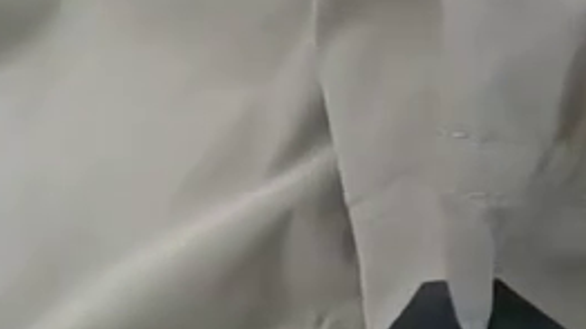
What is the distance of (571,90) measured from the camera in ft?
0.367

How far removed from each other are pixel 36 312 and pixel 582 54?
159 mm

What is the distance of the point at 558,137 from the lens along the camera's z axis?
114mm

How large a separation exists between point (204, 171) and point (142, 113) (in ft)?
0.096

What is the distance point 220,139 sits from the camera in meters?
0.217

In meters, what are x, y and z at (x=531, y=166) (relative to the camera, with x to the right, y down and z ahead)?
(0.038, 0.000, 0.113)

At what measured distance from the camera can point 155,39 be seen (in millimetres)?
235

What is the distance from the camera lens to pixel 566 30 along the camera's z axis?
4.25 inches

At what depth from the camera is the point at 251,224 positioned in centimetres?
19.6

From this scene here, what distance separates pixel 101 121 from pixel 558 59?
15.2 centimetres

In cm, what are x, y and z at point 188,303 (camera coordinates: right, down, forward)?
(-2.7, 3.7, 19.4)

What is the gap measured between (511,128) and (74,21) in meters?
0.172

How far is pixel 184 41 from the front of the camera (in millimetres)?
233

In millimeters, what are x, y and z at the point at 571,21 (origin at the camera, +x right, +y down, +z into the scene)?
(43, -22, 108)

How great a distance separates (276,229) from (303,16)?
7.0 centimetres

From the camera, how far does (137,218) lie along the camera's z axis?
211 mm

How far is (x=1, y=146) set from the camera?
0.751ft

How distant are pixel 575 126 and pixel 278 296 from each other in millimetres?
105
